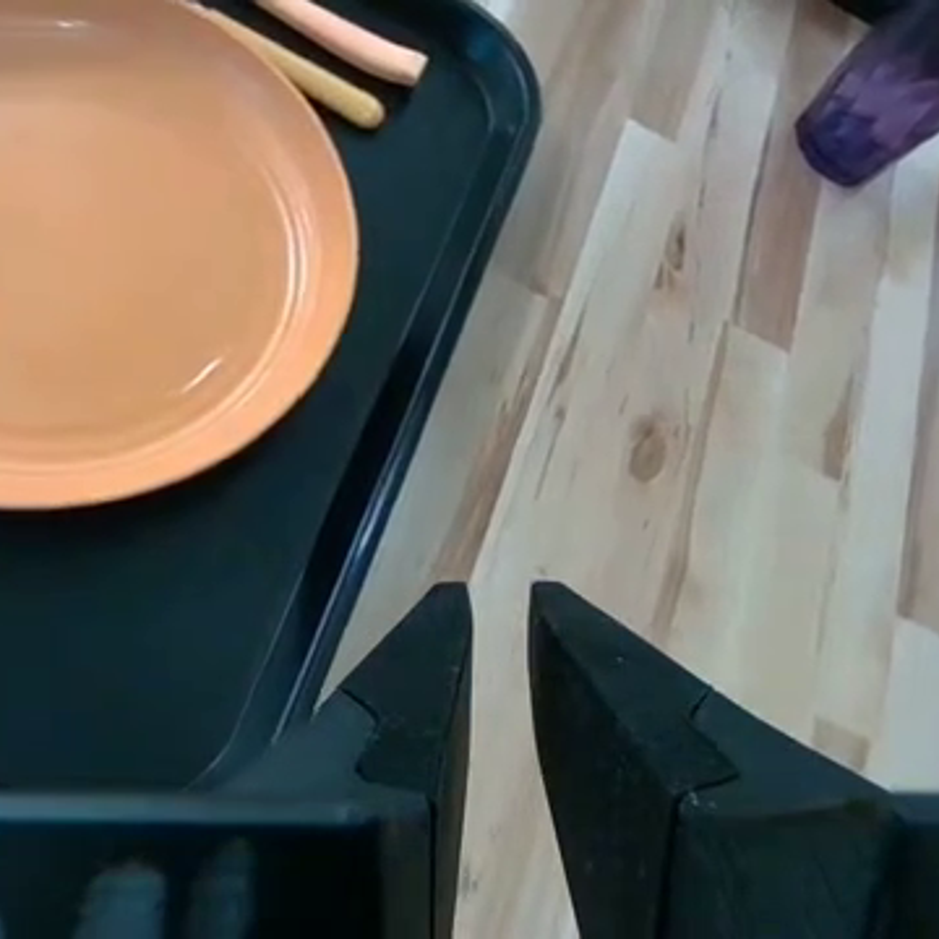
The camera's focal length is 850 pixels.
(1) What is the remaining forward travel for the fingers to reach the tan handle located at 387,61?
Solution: 38.1 cm.
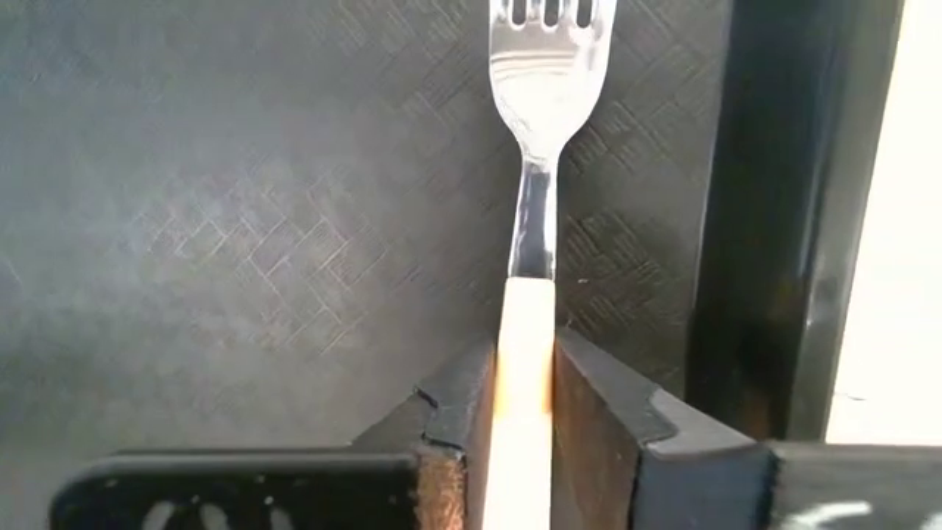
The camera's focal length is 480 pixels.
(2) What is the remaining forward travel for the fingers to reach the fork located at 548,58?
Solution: 1.1 cm.
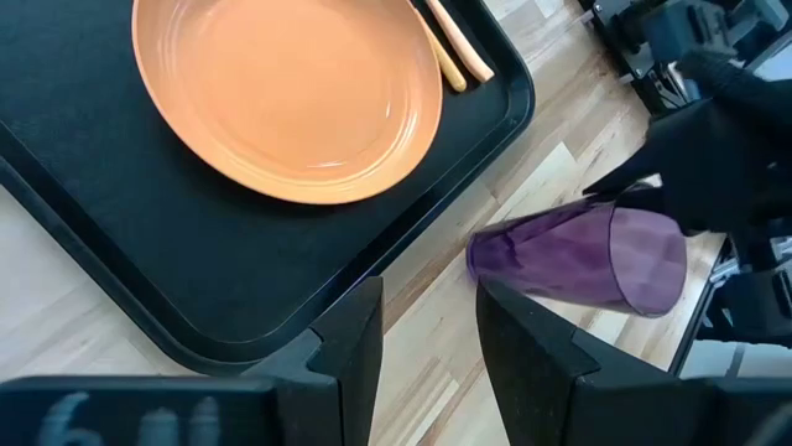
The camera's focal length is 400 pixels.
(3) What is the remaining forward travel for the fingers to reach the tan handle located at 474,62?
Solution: 37.4 cm.
